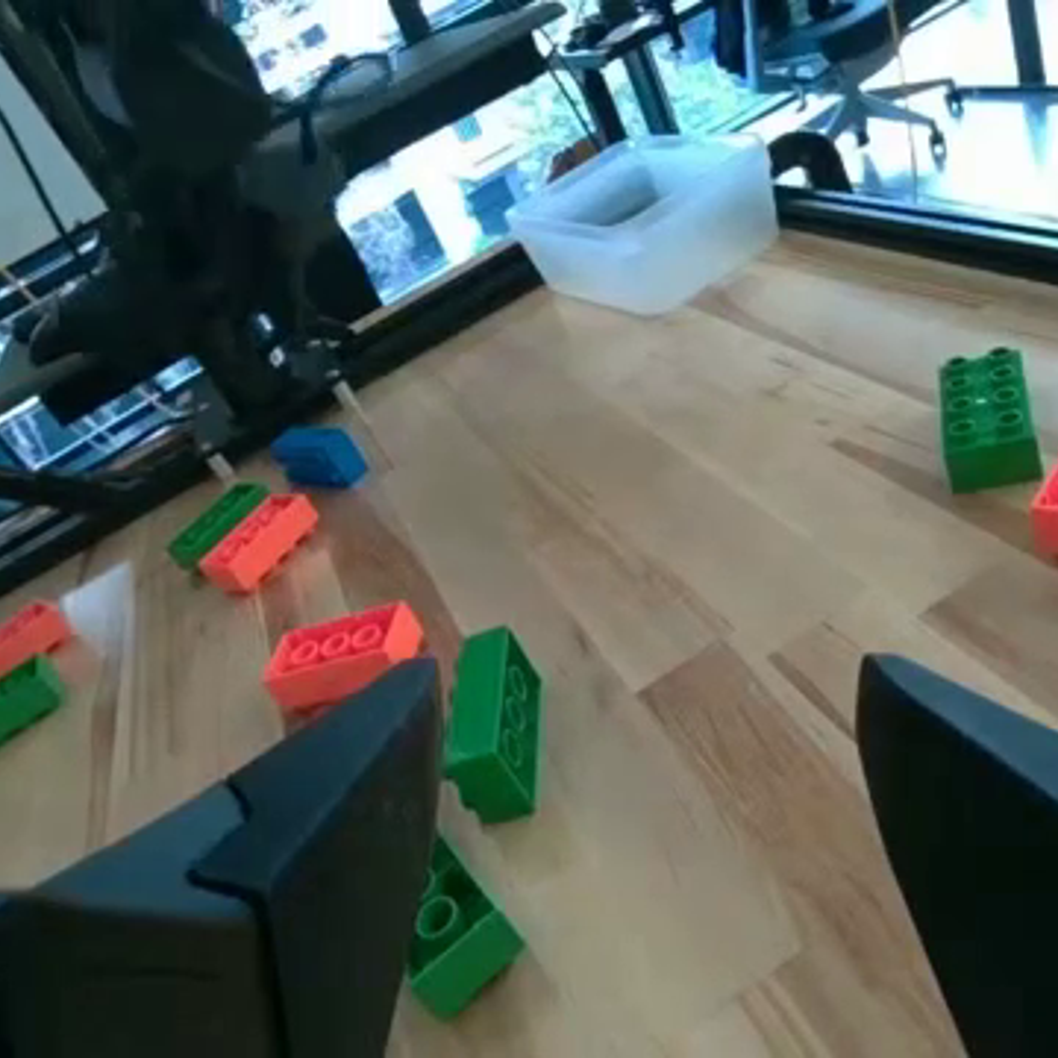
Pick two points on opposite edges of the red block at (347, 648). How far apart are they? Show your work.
True size ≈ 7.0 cm
Edge pixels: (268, 688), (413, 616)
Size in the image = sqrt((413 - 268)^2 + (688 - 616)^2) = 162 px
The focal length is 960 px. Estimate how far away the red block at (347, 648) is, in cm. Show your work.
Depth = focal length * true size / size in the image = 960 * 7.0 / 162 = 41.5 cm
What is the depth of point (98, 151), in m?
0.60
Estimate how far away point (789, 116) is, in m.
3.43
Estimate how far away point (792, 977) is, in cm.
24.0
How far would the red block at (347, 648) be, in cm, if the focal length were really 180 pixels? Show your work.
Depth = focal length * true size / size in the image = 180 * 7.0 / 162 = 7.8 cm
